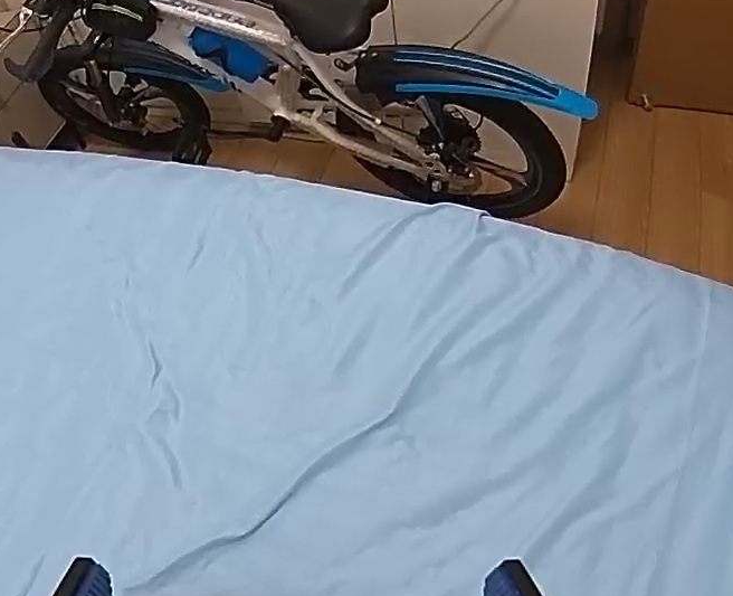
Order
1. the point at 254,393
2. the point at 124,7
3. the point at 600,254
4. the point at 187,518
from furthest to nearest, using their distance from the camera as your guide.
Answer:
the point at 124,7 > the point at 600,254 > the point at 254,393 > the point at 187,518

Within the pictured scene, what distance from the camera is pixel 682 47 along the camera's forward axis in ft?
4.868

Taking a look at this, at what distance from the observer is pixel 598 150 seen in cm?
156.7

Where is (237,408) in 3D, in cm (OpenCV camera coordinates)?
(-13.3, 11.4, 69.9)

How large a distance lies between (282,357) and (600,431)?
1.115ft

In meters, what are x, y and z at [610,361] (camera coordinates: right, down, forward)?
(0.258, 0.061, 0.694)

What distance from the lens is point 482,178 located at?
1.280m

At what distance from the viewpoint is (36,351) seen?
0.769m

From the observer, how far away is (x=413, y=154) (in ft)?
3.956

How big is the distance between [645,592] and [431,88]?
2.491 feet

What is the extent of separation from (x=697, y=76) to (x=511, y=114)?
808 millimetres

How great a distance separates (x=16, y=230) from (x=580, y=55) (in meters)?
1.041

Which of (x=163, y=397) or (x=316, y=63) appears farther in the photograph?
(x=316, y=63)

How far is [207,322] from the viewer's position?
0.766 meters

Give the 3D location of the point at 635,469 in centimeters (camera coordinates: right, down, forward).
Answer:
(26.6, 15.8, 62.4)

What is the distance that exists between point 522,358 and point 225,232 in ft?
1.285

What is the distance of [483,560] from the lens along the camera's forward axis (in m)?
0.588

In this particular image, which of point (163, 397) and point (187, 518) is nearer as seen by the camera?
point (187, 518)

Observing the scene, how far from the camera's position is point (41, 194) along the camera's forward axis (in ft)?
3.067

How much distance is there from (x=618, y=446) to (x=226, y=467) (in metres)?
0.392

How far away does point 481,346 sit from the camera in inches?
28.21

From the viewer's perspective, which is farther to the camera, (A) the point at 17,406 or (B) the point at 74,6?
(B) the point at 74,6

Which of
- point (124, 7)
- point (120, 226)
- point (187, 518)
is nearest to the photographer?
point (187, 518)
